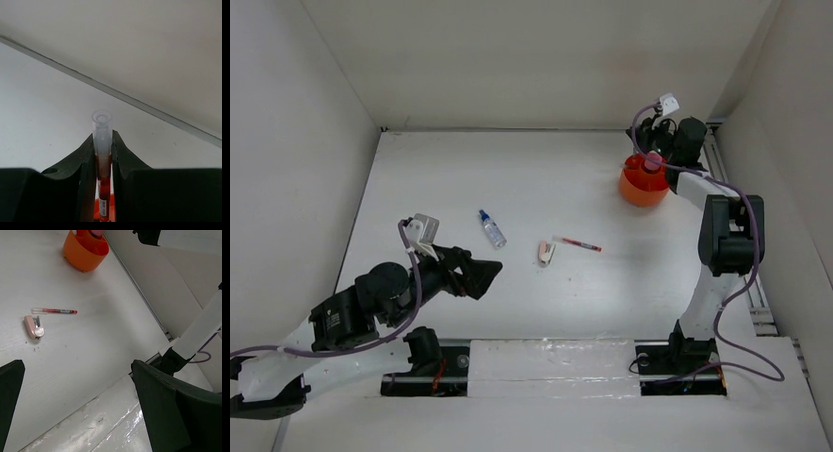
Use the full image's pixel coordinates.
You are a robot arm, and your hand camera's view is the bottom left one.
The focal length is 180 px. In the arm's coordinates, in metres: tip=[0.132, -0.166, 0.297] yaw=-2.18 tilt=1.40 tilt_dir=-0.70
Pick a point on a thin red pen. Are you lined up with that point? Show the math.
Thin red pen: pixel (54, 311)
Where the gripper would land if lowered vertically: (17, 408)
Gap right in the picture ≈ 0.058 m
Gap up in the picture ≈ 0.272 m
Picture right, in the arm's axes = (cos(yaw), sin(yaw)) = (cos(-2.18), sin(-2.18)) = (-0.572, -0.820)
Picture up, in the arm's axes = (-sin(yaw), cos(yaw)) = (0.820, -0.572)
Move = gap right * picture right + gap up * picture up = 0.058 * (-0.572, -0.820) + 0.272 * (0.820, -0.572) = (0.190, -0.203) m
Goal = tip + move = (0.132, -0.166) + (0.190, -0.203) = (0.322, -0.369) m
Length of the move = sqrt(0.190^2 + (-0.203)^2) = 0.278 m
Lined up (within 0.02 m)? 0.278 >= 0.02, so no
